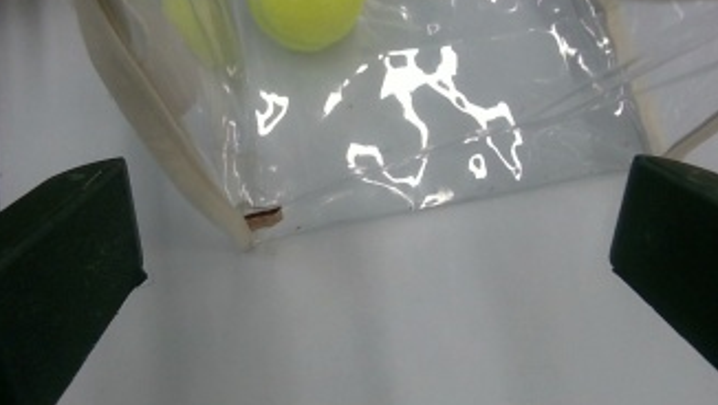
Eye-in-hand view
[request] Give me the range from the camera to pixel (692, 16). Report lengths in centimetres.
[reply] 29.9 centimetres
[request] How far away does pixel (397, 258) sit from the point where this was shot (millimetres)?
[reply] 269 millimetres
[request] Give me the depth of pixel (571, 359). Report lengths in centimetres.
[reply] 26.0 centimetres
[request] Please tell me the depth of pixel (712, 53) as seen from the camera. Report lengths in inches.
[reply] 11.6 inches
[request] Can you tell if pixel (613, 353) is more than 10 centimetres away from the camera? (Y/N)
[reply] Y
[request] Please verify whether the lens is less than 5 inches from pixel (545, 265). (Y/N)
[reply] N
